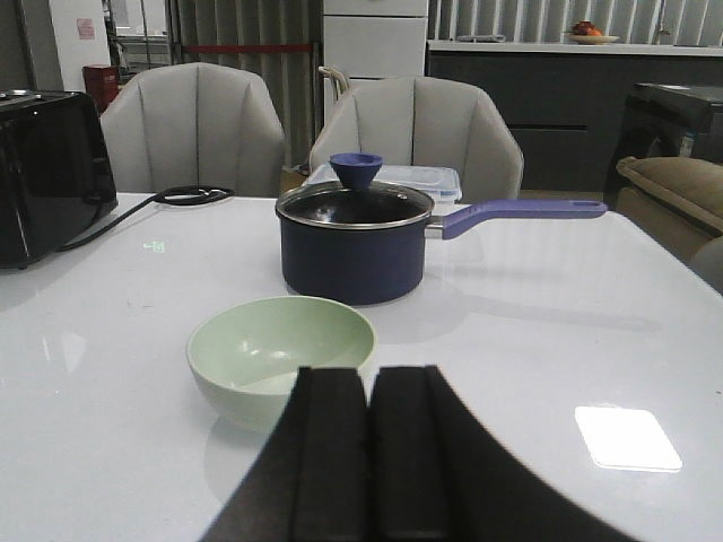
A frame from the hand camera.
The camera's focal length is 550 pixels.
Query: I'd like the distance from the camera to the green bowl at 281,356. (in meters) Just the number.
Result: 0.482
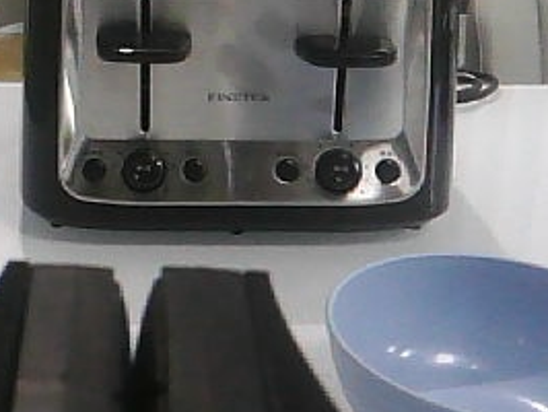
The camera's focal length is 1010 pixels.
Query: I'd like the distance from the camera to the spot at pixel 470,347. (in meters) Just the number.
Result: 0.493
